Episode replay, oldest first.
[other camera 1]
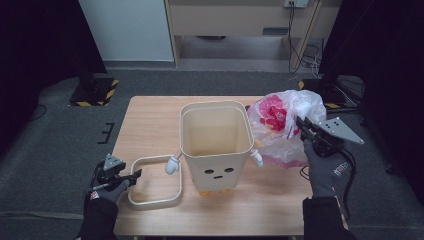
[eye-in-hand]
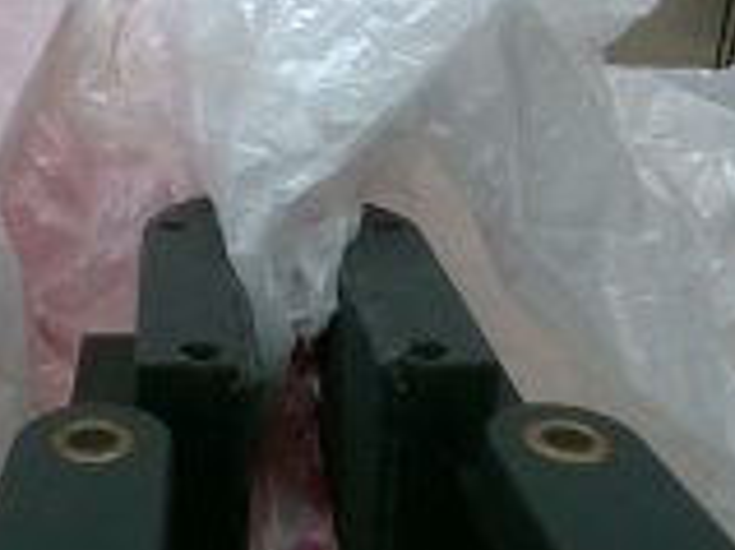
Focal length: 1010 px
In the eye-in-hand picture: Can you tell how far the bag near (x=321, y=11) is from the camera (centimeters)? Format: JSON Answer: {"result_cm": 12.1}
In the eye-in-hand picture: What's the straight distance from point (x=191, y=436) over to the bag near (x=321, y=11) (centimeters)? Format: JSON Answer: {"result_cm": 6.2}
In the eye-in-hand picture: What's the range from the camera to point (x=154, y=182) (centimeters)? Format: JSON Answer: {"result_cm": 13.6}
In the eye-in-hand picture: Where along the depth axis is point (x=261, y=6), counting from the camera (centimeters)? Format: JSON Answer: {"result_cm": 12.5}
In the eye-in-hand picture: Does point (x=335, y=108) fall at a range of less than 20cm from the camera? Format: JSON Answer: {"result": true}
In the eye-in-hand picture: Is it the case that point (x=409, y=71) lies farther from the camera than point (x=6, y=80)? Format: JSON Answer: {"result": false}
